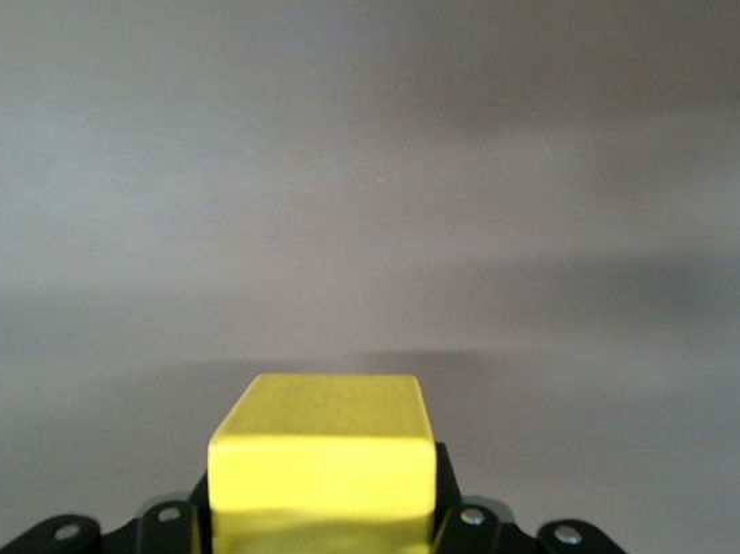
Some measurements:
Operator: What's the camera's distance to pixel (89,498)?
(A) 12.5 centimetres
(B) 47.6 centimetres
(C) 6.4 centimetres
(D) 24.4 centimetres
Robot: D
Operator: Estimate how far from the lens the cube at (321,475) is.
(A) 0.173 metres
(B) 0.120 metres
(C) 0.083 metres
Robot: B
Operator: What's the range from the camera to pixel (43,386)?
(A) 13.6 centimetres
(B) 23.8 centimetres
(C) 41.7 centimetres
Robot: B
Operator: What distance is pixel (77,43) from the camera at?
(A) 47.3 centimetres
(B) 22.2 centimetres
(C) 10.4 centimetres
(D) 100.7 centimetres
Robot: B
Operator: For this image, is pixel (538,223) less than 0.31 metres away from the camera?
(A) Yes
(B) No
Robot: A
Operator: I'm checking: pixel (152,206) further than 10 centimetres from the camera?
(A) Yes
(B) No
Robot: A
